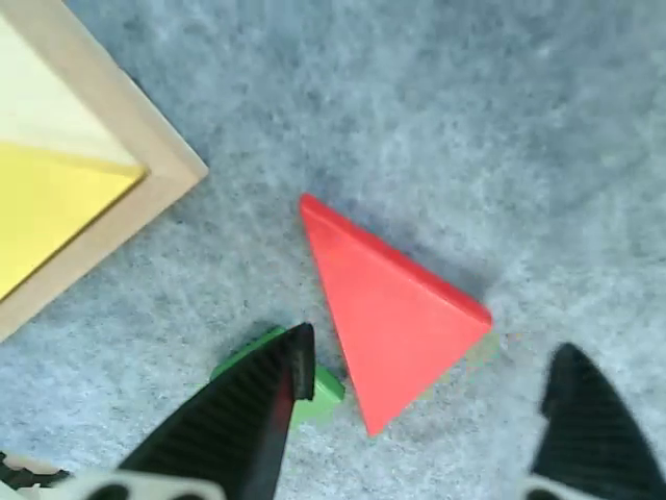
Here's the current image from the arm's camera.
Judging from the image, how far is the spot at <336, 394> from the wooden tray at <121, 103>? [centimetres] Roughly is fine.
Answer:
11cm
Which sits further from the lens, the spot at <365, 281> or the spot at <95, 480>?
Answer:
The spot at <365, 281>
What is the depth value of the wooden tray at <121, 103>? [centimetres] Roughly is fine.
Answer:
12cm
